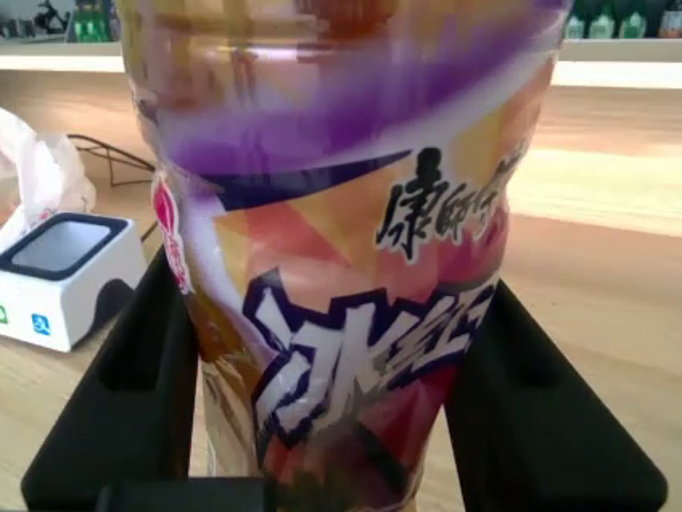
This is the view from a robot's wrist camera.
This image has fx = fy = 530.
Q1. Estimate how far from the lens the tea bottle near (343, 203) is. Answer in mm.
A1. 64 millimeters or so.

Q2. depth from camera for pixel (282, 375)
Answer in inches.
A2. It's roughly 3.1 inches from the lens.

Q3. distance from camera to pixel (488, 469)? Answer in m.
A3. Around 0.083 meters.

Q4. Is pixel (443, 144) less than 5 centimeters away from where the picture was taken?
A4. nope

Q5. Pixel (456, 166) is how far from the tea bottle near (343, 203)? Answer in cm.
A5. Straight line: 1.5 centimeters.

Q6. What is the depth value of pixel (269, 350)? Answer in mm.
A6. Close to 77 millimeters.

